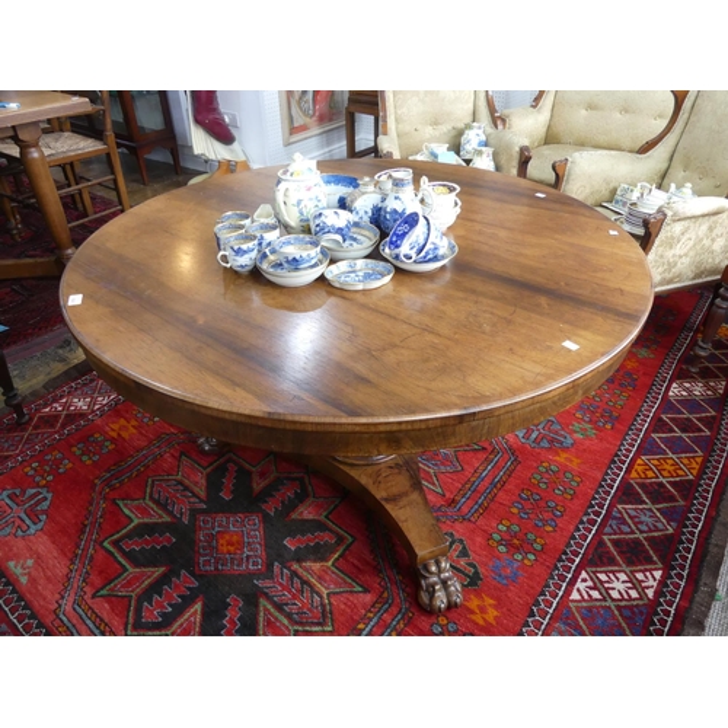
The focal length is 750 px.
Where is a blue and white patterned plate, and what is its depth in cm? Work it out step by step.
Pixel: (420, 265)
Edge pixels: (379, 251), (452, 258)
Apparent size = √((452 − 379)² + (258 − 251)²) = 73 px
True size ≈ 15.4 cm
Distance = focal length × true size / apparent size = 750 × 15.4 / 73 = 158.2 cm
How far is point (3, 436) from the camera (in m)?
2.05
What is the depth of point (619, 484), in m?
1.89
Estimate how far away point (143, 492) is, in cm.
187.3
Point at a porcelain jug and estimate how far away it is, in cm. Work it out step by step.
Pixel: (299, 194)
Edge pixels: (293, 232), (303, 157)
Apparent size = √((303 − 293)² + (232 − 157)²) = 76 px
True size ≈ 15.8 cm
Distance = focal length × true size / apparent size = 750 × 15.8 / 76 = 155.9 cm
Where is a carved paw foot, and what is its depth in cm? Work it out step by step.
Pixel: (438, 586)
Edge pixels: (433, 559), (443, 610)
Apparent size = √((443 − 433)² + (610 − 559)²) = 52 px
True size ≈ 11.0 cm
Distance = focal length × true size / apparent size = 750 × 11.0 / 52 = 158.7 cm
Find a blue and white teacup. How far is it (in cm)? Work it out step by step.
Pixel: (409, 238)
Edge pixels: (396, 259), (421, 216)
Apparent size = √((421 − 396)² + (259 − 216)²) = 50 px
True size ≈ 10.0 cm
Distance = focal length × true size / apparent size = 750 × 10.0 / 50 = 150.0 cm
